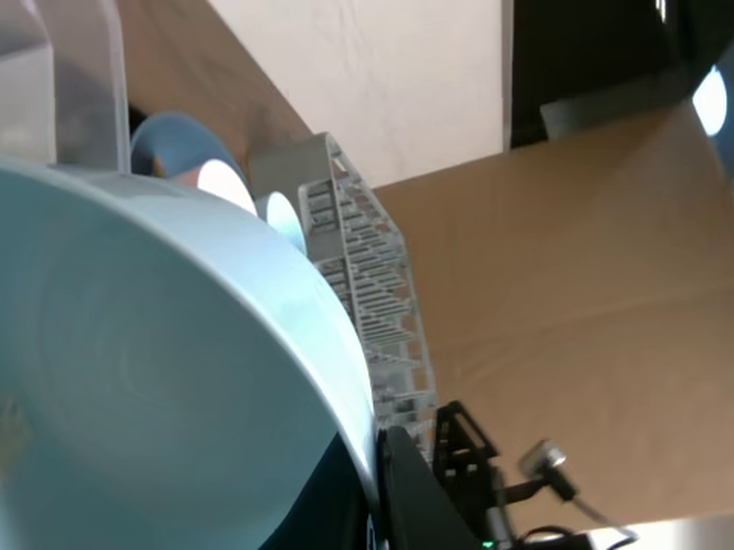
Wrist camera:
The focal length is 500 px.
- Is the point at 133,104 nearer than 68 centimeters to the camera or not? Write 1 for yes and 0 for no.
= 1
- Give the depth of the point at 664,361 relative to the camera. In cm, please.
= 97.1
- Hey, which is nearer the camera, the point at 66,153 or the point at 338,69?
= point at 66,153
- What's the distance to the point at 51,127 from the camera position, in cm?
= 22.2
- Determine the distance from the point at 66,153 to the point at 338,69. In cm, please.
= 61.1
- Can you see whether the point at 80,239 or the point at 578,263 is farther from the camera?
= point at 578,263
